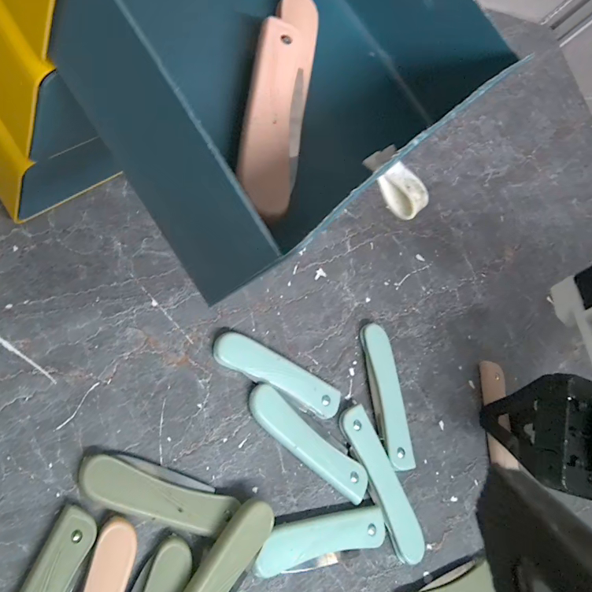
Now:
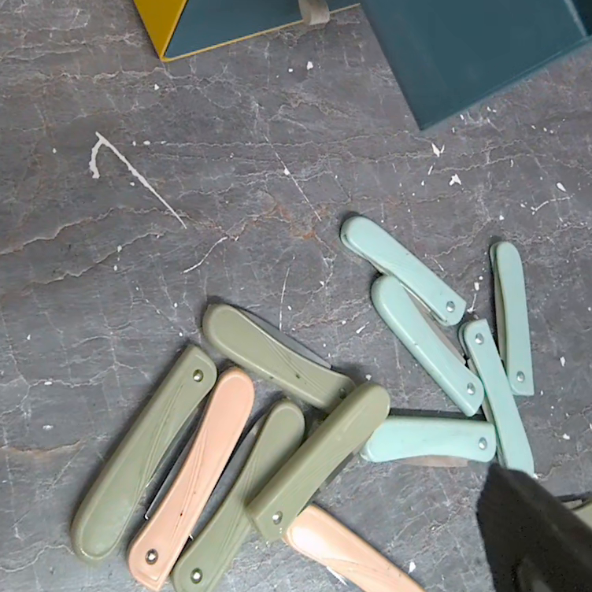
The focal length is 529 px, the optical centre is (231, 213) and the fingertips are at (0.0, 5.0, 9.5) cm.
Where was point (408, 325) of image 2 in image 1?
[287, 429]
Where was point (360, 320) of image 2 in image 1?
[242, 433]
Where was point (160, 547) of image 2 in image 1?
out of view
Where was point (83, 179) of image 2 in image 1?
out of view
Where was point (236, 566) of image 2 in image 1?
out of view
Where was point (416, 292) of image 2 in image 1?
[291, 394]
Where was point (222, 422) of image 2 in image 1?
[105, 579]
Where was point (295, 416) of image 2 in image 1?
[181, 551]
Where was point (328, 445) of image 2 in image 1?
[215, 575]
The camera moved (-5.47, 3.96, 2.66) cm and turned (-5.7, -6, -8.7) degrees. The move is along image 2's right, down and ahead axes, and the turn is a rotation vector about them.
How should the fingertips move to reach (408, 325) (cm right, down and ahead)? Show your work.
Match in image 1: (287, 429)
Lens distortion: small
Without the rotation = (287, 429) rotated by (5.7, 6, 8.7) degrees = (312, 382)
Disparity in x = 312 - 408 = -96 px
Pixels from centre = 312 - 231 = 81 px
Depth = (focal length * move right - pixels from centre * move ahead) / disparity = (529 * (-5.47) - 81 * 2.66) / (-96) = (-2893.63 - 215.46) / (-96) = -3109.09 / (-96) = 32.4 cm
Right of the camera ≈ 10.9 cm
Down from the camera ≈ 6.4 cm
From the fingertips = (right, down, depth) - fingertips = (10.9, 6.4, 32.4) - (0.0, 5.0, 9.5) = (10.9, 1.4, 22.9) cm
Between the fingers? no
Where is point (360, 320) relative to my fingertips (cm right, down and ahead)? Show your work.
Match in image 1: (242, 433)
Lens distortion: small
Without the rotation = (242, 433) rotated by (5.7, 6, 8.7) degrees = (268, 378)
Disparity in x = 268 - 360 = -92 px
Pixels from centre = 268 - 231 = 37 px
Depth = (focal length * move right - pixels from centre * move ahead) / disparity = (529 * (-5.47) - 37 * 2.66) / (-92) = (-2893.63 - 98.42) / (-92) = -2992.05 / (-92) = 32.5 cm
Right of the camera ≈ 8.0 cm
Down from the camera ≈ 6.1 cm
From the fingertips = (right, down, depth) - fingertips = (8.0, 6.1, 32.5) - (0.0, 5.0, 9.5) = (8.0, 1.1, 23.0) cm
Between the fingers? no
